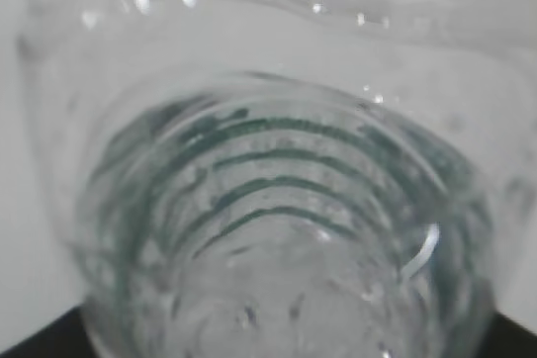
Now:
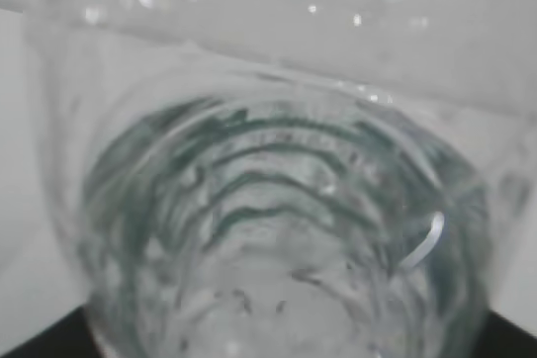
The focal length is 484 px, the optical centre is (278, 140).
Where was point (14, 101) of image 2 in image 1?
out of view
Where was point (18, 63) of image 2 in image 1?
[0, 2]
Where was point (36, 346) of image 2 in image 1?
on the gripper
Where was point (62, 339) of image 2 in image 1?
on the gripper
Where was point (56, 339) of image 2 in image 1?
on the gripper
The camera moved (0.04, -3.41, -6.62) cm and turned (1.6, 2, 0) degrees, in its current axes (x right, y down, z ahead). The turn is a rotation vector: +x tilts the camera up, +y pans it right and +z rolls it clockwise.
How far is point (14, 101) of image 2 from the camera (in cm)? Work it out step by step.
Match in image 1: out of view, so can't triangulate
Depth ≈ 45.2 cm
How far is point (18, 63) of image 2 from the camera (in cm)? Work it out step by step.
Match in image 1: (0, 2)
Lens distortion: small
Without the rotation = (0, 2) rotated by (-1.6, -2, 0) degrees = (-21, 14)
Disparity in y = 14 - 63 = -49 px
Pixels from centre = 14 - 140 = -126 px
Depth = (focal length * move down - pixels from centre * move ahead) / disparity = (484 * (-3.41) - (-126) * (-6.62)) / (-49) = (-1650.44 - 834.12) / (-49) = -2484.56 / (-49) = 50.7 cm
